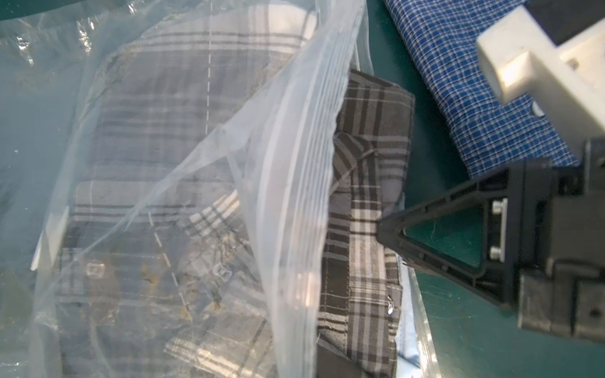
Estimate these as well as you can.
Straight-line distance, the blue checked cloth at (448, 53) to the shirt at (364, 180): one hundred twelve millimetres.
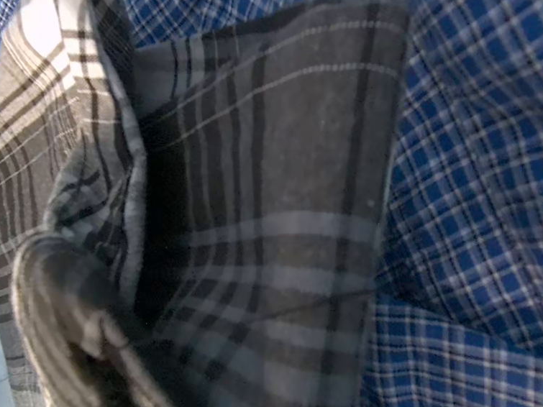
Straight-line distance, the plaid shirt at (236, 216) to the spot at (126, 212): thirty-three millimetres.
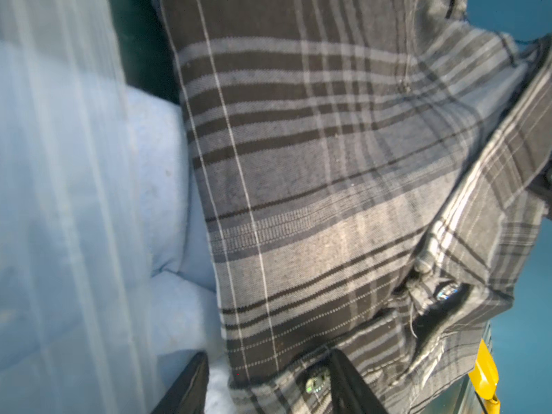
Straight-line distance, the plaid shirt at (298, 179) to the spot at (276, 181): nine millimetres.
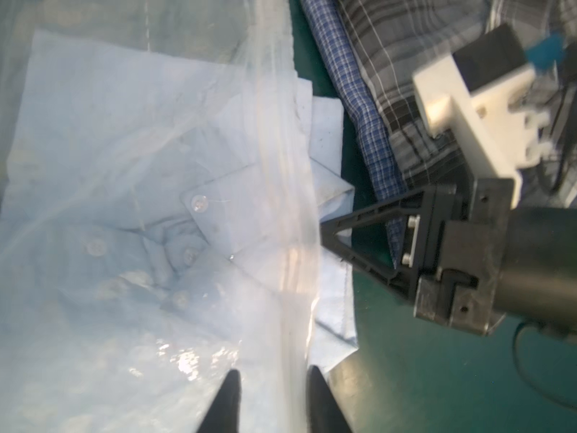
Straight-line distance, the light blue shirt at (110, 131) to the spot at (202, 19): one hundred six millimetres.
